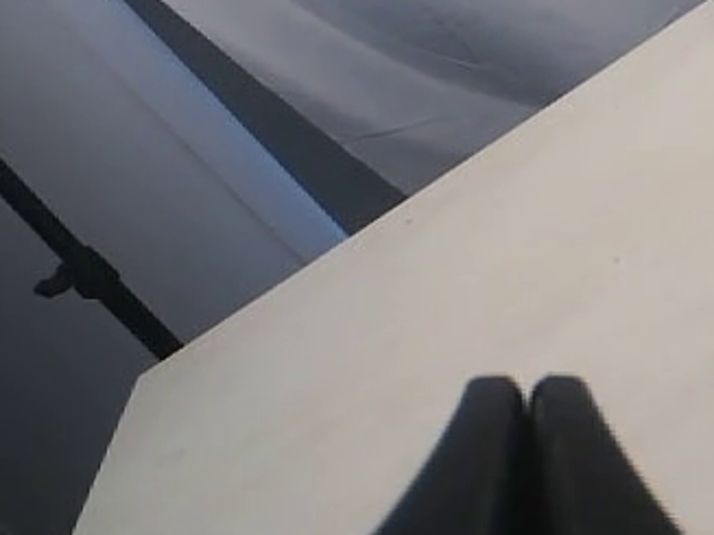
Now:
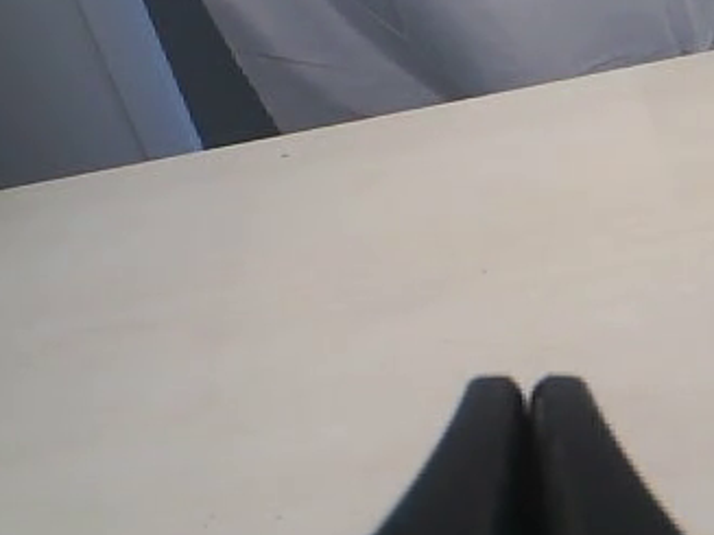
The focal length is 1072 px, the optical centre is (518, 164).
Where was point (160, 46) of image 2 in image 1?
[277, 164]
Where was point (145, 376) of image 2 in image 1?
[350, 469]
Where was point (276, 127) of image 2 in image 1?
[403, 195]
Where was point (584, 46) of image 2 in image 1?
[651, 6]
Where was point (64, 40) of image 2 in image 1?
[195, 192]
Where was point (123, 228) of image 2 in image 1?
[292, 341]
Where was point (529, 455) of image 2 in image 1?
on the gripper
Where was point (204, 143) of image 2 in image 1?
[346, 234]
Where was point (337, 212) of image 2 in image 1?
[469, 255]
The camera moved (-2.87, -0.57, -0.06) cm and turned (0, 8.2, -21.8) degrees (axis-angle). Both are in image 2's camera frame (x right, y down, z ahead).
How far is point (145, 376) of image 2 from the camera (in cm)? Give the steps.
Same point in image 1: (350, 469)
Lens distortion: small
Corrected for the turn = (350, 469) rotated by (0, -8.2, 21.8) degrees = (84, 364)
Shift in x = 84 − 145 = -61 px
Pixels from centre = 84 − 518 = -434 px
Depth = (focal length × move right − pixels from centre × move ahead) / shift = (1072 × (-2.87) − (-434) × (-0.06)) / (-61) = (-3076.64 − 26.04) / (-61) = -3102.68 / (-61) = 50.9 cm
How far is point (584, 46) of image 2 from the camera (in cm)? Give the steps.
Same point in image 1: (651, 6)
Lens distortion: small
Corrected for the turn = (651, 6) rotated by (0, -8.2, 21.8) degrees = (549, 39)
Shift in x = 549 − 584 = -35 px
Pixels from centre = 549 − 518 = 31 px
Depth = (focal length × move right − pixels from centre × move ahead) / shift = (1072 × (-2.87) − 31 × (-0.06)) / (-35) = (-3076.64 − (-1.86)) / (-35) = -3074.78 / (-35) = 87.9 cm
